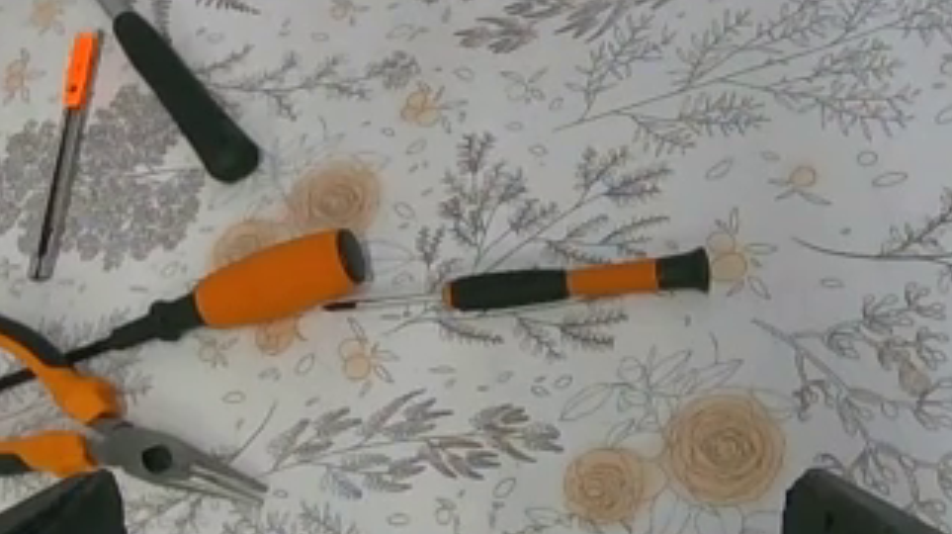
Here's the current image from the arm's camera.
To stop the orange-handled screwdriver at pixel [306, 274] from being pushed sideways into the pliers at pixel [155, 455], which side of the orange-handled screwdriver at pixel [306, 274] should a stopper go on, left or right, as the camera sees it?
left

Would a sideways shift to the camera's left take the gripper away from or toward the orange-handled screwdriver at pixel [306, 274]?
toward

Counting everything to the gripper's left as seen by the camera, is the pliers at pixel [155, 455] one of the things counted?
yes

